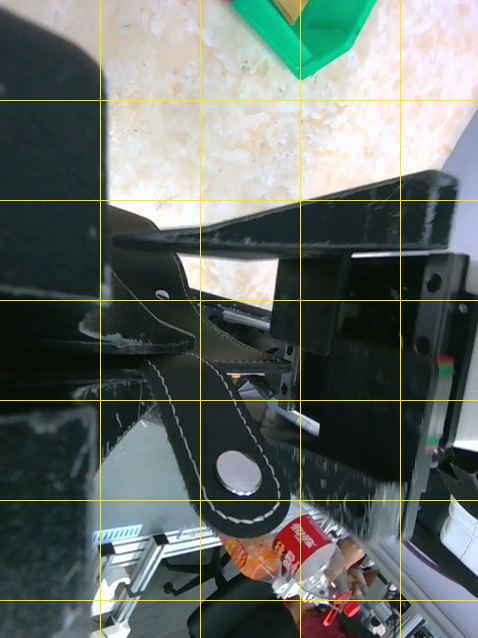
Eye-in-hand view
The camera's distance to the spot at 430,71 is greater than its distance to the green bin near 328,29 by 17.4 cm.
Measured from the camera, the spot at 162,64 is 46.8 cm away.
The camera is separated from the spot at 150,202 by 52.8 cm.
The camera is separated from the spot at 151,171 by 51.2 cm.
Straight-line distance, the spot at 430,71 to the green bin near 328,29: 26.1 cm.
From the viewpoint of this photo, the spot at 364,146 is 67.2 cm away.
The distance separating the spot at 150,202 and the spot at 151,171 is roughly 3.5 cm.
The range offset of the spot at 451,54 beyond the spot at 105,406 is 60.9 cm.
